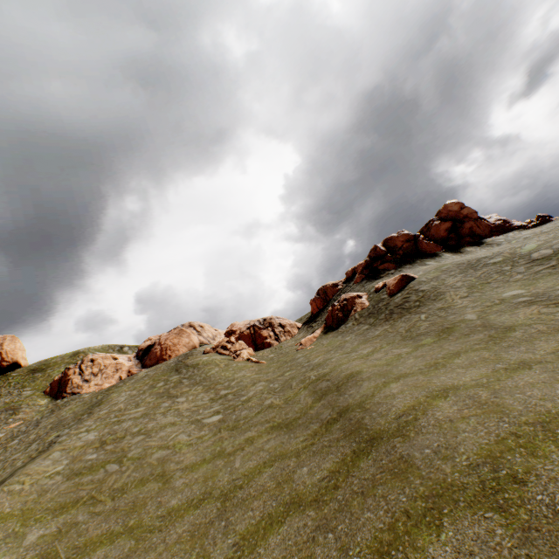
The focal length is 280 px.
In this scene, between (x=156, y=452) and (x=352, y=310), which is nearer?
(x=156, y=452)

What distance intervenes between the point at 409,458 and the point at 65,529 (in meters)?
13.8

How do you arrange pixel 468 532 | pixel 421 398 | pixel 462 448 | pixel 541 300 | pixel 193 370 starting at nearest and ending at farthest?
pixel 468 532
pixel 462 448
pixel 421 398
pixel 541 300
pixel 193 370

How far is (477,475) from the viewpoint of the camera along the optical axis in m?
5.71

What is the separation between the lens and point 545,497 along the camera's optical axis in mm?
4758

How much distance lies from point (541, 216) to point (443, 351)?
113 ft

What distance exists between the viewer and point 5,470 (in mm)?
20844

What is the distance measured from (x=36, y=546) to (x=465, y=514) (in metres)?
15.1

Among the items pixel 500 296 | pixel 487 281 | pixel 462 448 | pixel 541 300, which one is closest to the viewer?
pixel 462 448

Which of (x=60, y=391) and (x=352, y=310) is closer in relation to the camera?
(x=352, y=310)

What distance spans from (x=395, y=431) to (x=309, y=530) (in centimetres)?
352

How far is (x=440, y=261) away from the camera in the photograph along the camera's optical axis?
108 ft

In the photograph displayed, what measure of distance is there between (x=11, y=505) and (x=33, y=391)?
1748 inches

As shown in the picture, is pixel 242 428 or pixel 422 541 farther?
pixel 242 428

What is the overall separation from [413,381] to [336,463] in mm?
4679

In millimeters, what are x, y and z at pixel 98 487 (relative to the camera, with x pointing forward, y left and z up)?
(13820, 8962, -10300)

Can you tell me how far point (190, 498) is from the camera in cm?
1089

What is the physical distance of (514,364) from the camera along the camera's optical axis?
31.9 feet

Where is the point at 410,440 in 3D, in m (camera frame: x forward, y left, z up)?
(7.65, -3.57, -4.41)

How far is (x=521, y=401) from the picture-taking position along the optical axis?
7.19 m

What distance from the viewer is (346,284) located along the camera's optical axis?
43844 mm

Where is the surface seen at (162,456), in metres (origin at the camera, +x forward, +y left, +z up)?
(15.38, 6.41, -9.73)

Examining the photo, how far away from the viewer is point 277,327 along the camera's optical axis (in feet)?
145
